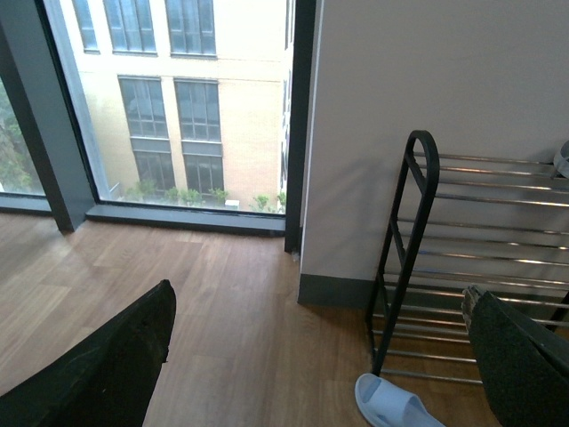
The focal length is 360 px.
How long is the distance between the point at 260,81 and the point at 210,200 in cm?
45.6

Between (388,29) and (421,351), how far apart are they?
66.8 centimetres

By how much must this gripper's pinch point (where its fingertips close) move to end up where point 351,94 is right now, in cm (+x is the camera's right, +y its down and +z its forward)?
(10.7, -23.5, 50.8)

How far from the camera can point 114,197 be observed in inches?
51.47

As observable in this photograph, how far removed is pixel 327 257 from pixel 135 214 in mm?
779

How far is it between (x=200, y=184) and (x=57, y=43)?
1.894 feet

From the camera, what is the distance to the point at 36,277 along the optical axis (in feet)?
3.358

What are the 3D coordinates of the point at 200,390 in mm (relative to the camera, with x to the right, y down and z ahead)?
(-170, 349, 716)

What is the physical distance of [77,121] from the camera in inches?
45.01

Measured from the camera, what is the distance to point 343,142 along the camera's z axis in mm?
659

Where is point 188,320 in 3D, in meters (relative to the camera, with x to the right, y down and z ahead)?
(-0.237, 0.251, 0.874)

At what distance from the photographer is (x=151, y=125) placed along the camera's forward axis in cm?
114.6

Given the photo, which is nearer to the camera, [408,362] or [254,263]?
[408,362]

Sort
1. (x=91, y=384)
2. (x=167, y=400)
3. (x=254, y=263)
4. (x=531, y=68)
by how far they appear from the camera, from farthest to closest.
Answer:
(x=254, y=263) > (x=167, y=400) > (x=531, y=68) > (x=91, y=384)

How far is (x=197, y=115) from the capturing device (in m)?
1.106

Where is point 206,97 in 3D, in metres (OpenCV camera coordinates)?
(-0.235, -0.369, 1.076)

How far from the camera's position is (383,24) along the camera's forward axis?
54.5 centimetres

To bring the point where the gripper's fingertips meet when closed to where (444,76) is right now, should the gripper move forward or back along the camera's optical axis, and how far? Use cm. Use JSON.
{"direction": "forward", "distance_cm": 46.6}

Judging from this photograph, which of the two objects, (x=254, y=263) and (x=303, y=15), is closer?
(x=303, y=15)

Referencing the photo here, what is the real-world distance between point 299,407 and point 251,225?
0.637m

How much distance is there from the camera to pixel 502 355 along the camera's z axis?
0.083 m

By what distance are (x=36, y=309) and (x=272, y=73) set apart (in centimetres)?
89.7

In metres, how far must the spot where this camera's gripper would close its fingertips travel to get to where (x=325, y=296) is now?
0.802

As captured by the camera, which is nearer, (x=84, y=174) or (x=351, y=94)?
(x=351, y=94)

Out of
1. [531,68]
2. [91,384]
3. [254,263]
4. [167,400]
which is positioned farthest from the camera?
[254,263]

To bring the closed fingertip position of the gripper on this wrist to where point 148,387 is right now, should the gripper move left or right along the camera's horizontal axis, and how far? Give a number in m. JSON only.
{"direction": "left", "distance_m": 0.041}

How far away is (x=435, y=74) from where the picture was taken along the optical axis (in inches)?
22.43
